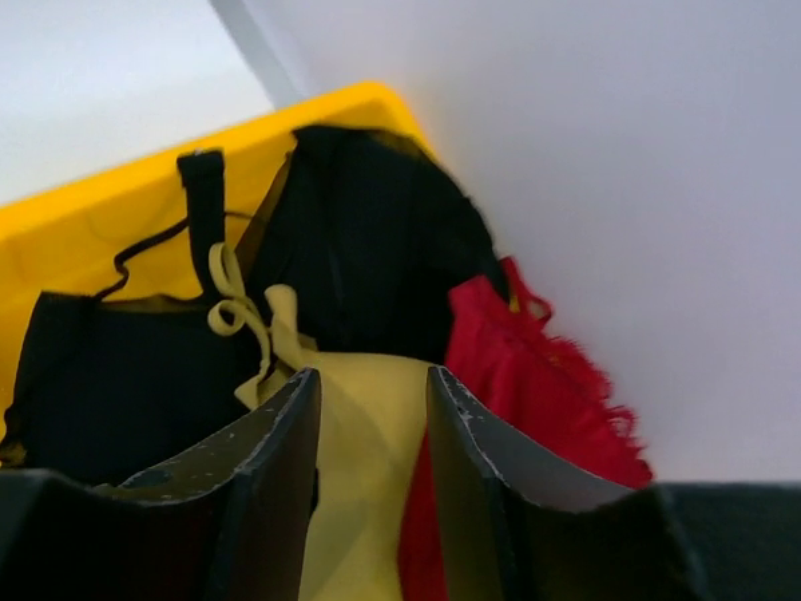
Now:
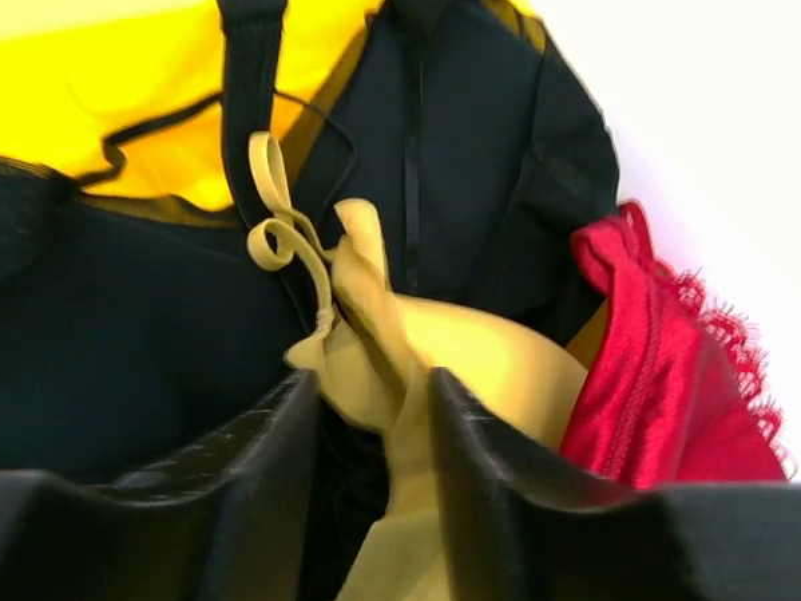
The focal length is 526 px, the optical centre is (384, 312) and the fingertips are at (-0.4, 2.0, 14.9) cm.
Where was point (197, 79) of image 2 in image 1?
[173, 212]
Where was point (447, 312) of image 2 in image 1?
[344, 358]
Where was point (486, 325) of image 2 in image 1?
[374, 364]
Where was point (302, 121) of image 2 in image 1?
[251, 228]
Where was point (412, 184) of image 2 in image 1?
[334, 263]
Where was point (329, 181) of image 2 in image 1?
[274, 267]
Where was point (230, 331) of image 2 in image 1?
[200, 379]
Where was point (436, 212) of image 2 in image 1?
[355, 280]
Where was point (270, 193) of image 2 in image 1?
[223, 284]
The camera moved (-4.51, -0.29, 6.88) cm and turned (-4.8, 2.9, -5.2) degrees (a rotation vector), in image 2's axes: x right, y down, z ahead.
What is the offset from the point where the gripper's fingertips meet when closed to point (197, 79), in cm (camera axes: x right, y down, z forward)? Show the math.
Same point in image 1: (173, 212)
Lens distortion: small
Corrected for the turn = (173, 212) rotated by (4.8, -2.9, 5.2) degrees = (149, 142)
Shift in y = 142 - 79 = 63 px
Pixels from centre = 142 - 312 = -170 px
Depth = (focal length * move down - pixels from centre * move ahead) / shift = (526 * (-0.29) - (-170) * 6.88) / 63 = (-152.54 - (-1169.6)) / 63 = 1017.06 / 63 = 16.1 cm
Right of the camera = (x - centre x) * depth / focal length = (197 - 384) * 16.1 / 526 = -5.7 cm
Down from the camera = (y - centre y) * depth / focal length = (79 - 312) * 16.1 / 526 = -7.1 cm
Offset = (right, down, depth) - fingertips = (-5.7, -7.1, 16.1) - (-0.4, 2.0, 14.9) = (-5.3, -9.1, 1.2) cm
Between the fingers? no
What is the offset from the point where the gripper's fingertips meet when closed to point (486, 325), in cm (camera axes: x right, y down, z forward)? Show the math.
Same point in image 1: (374, 364)
Lens distortion: small
Corrected for the turn = (374, 364) rotated by (4.8, -2.9, 5.2) degrees = (345, 318)
Shift in x = 345 - 486 = -141 px
Pixels from centre = 345 - 384 = -39 px
Depth = (focal length * move right - pixels from centre * move ahead) / shift = (526 * (-4.51) - (-39) * 6.88) / (-141) = (-2372.26 - (-268.32)) / (-141) = -2103.94 / (-141) = 14.9 cm
Right of the camera = (x - centre x) * depth / focal length = (486 - 384) * 14.9 / 526 = 2.9 cm
Down from the camera = (y - centre y) * depth / focal length = (325 - 312) * 14.9 / 526 = 0.4 cm
Offset = (right, down, depth) - fingertips = (2.9, 0.4, 14.9) - (-0.4, 2.0, 14.9) = (3.3, -1.6, 0.0) cm
Between the fingers? maybe
